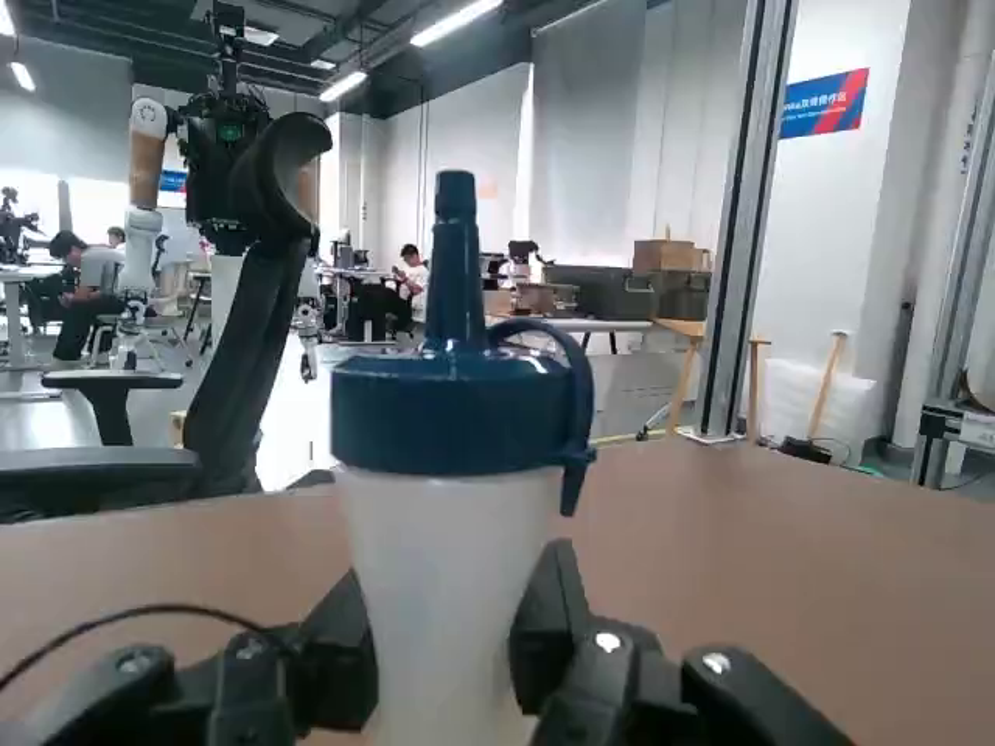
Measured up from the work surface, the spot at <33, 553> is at 0.000 metres.
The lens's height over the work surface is 0.176 metres.
